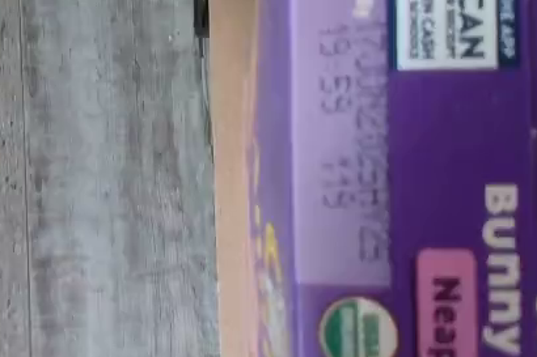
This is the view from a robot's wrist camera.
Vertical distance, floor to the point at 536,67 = 27.6 cm.
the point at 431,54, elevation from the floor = 27.5 cm.
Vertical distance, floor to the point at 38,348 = 0.0 cm.
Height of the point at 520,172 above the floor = 27.6 cm.
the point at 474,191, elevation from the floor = 27.6 cm.
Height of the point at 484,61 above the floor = 27.6 cm.
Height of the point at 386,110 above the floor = 27.5 cm.
